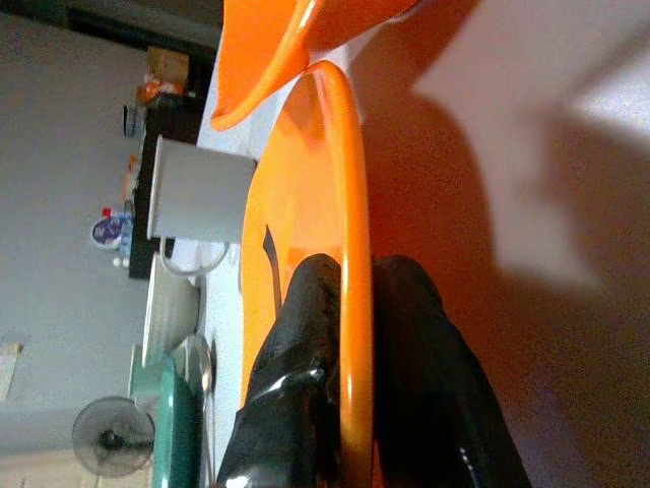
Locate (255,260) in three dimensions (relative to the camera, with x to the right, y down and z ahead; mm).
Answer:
(-41, 12, 256)

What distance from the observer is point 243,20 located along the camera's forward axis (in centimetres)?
19.9

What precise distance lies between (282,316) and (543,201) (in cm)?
6.4

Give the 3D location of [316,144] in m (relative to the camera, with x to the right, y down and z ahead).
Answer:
(-0.002, -0.032, 0.140)

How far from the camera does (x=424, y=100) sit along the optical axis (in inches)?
5.31

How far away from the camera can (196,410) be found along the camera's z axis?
0.475 metres

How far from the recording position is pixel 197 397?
480mm

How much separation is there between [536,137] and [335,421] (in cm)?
7.8

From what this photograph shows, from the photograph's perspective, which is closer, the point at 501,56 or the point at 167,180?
the point at 501,56

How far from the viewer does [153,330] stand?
52.0 centimetres

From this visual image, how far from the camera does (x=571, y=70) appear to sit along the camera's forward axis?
0.292ft

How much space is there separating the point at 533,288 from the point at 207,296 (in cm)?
46.6

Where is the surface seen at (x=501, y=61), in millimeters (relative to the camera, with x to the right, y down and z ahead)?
(47, -47, 107)

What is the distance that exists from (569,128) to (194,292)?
1.798ft

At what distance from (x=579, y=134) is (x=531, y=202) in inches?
0.67

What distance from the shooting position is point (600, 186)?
0.082 m

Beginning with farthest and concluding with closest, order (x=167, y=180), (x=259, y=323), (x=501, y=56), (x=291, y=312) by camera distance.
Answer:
(x=167, y=180) > (x=259, y=323) > (x=501, y=56) > (x=291, y=312)

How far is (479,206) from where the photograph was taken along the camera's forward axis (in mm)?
108

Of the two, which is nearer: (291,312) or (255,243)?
(291,312)

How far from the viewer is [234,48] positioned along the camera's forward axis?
20.0cm

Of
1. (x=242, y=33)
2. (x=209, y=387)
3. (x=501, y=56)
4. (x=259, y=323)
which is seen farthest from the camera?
(x=209, y=387)

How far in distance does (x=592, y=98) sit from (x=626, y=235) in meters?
0.030

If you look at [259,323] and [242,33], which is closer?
[242,33]
